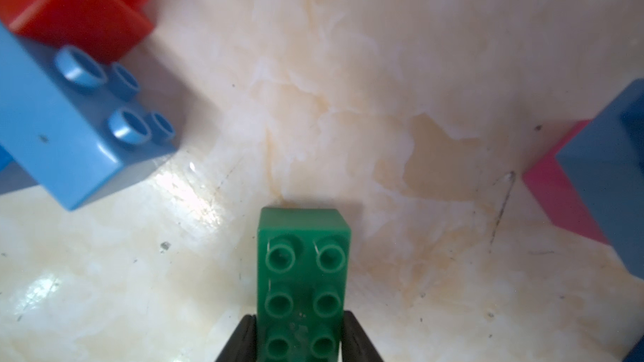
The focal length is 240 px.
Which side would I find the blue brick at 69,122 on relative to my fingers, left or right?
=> left
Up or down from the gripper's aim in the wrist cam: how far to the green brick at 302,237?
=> 40 mm up
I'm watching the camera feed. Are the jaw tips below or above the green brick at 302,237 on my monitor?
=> below
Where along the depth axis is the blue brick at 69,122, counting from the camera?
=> 54 mm
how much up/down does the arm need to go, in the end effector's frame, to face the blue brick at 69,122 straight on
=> 77 mm up
